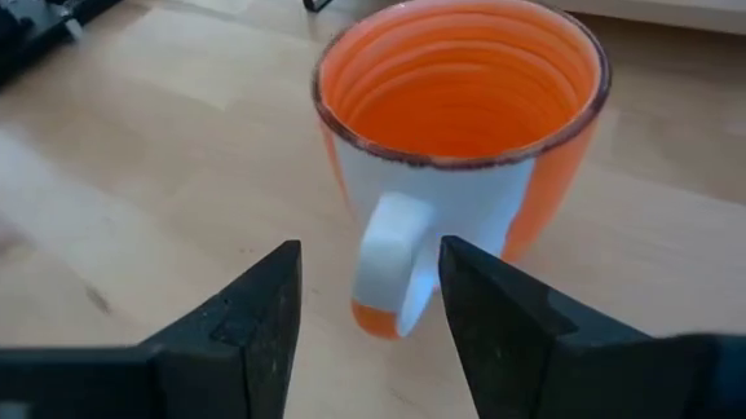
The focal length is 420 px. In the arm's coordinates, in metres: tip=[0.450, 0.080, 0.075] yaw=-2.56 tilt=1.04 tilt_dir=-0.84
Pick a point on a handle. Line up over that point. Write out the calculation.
Handle: pixel (391, 257)
Where the gripper would land: (375, 267)
Error right in the picture ≈ 0.005 m
Error up in the picture ≈ 0.002 m
Picture right, in the arm's axes = (cos(yaw), sin(yaw)) = (cos(-2.56), sin(-2.56)) = (-0.836, -0.549)
Picture up, in the arm's axes = (-sin(yaw), cos(yaw)) = (0.549, -0.836)
Move = error right × picture right + error up × picture up = 0.005 × (-0.836, -0.549) + 0.002 × (0.549, -0.836) = (-0.003, -0.004) m
Goal = tip + move = (0.450, 0.080) + (-0.003, -0.004) = (0.447, 0.076) m
Distance to move = √((-0.003)² + (-0.004)²) = 0.005 m
Lined up already (within 0.02 m)? 0.005 < 0.02, so yes
